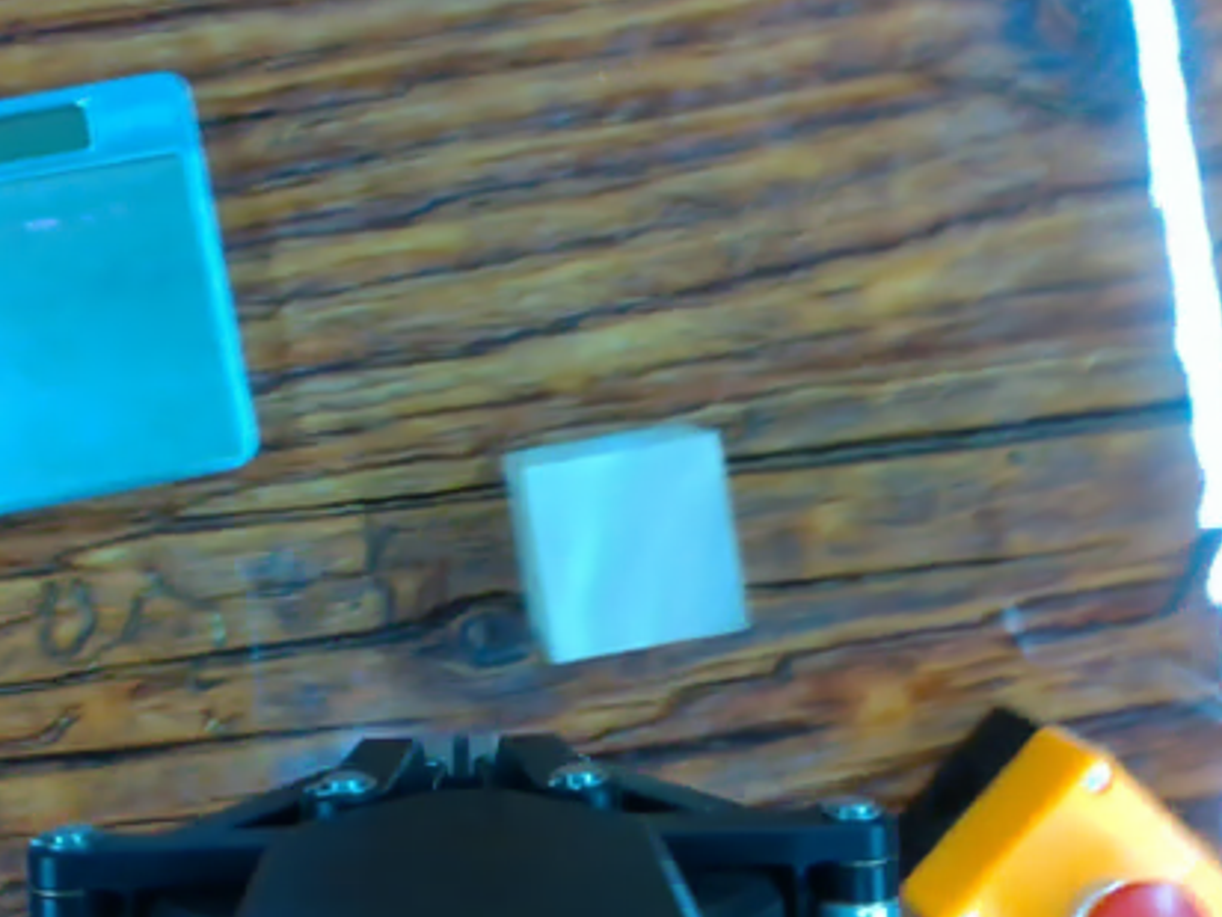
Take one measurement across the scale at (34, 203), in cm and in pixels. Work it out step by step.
Physical size ≈ 12.6 cm
Edges: (14, 99), (91, 495)
Size in pixels = √((91 - 14)² + (495 - 99)²) = 403 px
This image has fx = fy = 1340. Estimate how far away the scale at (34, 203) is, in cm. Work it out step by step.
Depth = focal length · physical size / size in pixels = 1340 · 12.6 / 403 = 41.9 cm
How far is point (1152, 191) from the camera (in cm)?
45.7
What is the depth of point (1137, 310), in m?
0.459
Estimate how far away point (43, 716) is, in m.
0.439
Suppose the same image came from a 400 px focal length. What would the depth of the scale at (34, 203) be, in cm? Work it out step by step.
Depth = focal length · physical size / size in pixels = 400 · 12.6 / 403 = 12.5 cm
